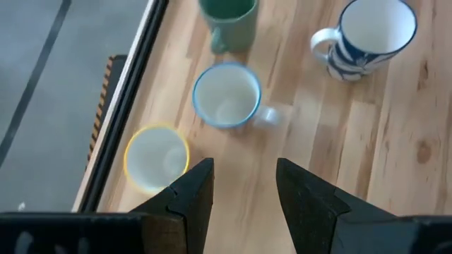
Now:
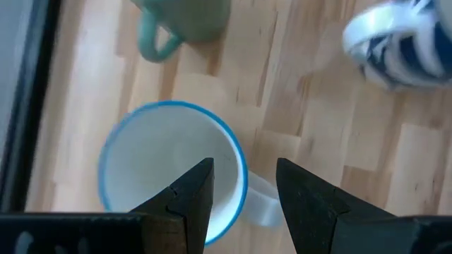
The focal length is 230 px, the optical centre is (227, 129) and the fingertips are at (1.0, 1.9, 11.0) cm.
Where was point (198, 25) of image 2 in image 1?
[238, 40]
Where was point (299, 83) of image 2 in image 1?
[291, 75]
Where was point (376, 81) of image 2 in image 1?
[336, 77]
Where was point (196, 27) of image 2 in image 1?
[236, 42]
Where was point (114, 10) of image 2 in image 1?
[187, 33]
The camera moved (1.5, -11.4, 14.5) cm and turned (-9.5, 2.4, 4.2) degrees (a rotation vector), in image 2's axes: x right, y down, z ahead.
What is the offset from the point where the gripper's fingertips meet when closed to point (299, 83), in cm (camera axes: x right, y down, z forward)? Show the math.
Match in image 1: (291, 75)
Lens distortion: small
Without the rotation = (291, 75) rotated by (9.5, -2.4, -4.2) degrees = (278, 29)
Disparity in y = 29 − 83 = -54 px
Pixels from centre = 29 − 129 = -100 px
Depth = (focal length × move down − pixels from centre × move ahead) ÷ disparity = (230 × (-11.4) − (-100) × 14.5) ÷ (-54) = (-2622 − (-1450)) ÷ (-54) = -1172 ÷ (-54) = 21.7 cm
Right of the camera = (x − centre x) × depth ÷ focal length = (299 − 227) × 21.7 ÷ 230 = 6.8 cm
Down from the camera = (y − centre y) × depth ÷ focal length = (83 − 129) × 21.7 ÷ 230 = -4.3 cm
From the fingertips = (right, down, depth) − fingertips = (6.8, -4.3, 21.7) − (1.0, 1.9, 11.0) = (5.8, -6.2, 10.7) cm
Is that point where the fingertips would close? no
